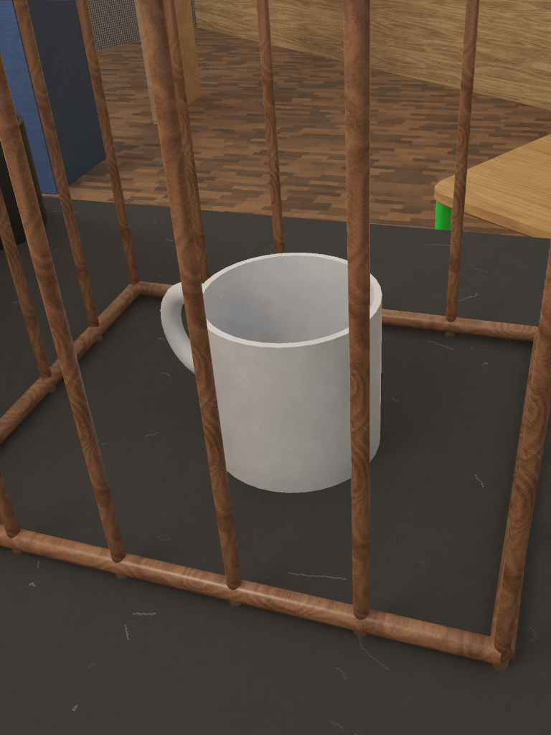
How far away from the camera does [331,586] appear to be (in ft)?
1.002

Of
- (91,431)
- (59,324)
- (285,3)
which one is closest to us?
(59,324)

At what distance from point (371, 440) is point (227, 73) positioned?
3829 mm

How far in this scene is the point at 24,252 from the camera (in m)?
0.562

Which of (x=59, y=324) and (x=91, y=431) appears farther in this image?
(x=91, y=431)

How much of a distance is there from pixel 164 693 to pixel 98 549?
0.217 ft

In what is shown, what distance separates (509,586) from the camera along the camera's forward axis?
248 millimetres

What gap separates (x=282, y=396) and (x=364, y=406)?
9.3 centimetres

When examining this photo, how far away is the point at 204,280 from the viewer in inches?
18.65

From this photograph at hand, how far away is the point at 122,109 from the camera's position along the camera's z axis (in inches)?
138.57

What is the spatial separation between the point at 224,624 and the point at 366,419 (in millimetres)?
111

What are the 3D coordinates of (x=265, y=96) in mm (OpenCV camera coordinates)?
(-5, -134, 398)

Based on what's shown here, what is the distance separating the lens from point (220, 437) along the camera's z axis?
0.256 meters

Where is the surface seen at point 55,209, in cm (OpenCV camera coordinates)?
(-17.0, -12.2, 62.2)

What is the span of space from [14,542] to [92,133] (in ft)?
9.198

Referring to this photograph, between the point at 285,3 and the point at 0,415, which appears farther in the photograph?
the point at 285,3

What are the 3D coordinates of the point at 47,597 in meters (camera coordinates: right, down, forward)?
(-0.088, 0.089, 0.310)

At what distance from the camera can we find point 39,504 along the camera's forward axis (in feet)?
1.156

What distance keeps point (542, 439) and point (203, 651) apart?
14.5 centimetres

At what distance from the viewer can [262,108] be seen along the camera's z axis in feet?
11.172

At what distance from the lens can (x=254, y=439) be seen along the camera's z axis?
0.336 meters

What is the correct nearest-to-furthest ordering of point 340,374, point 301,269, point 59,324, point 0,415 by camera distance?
point 59,324, point 340,374, point 301,269, point 0,415
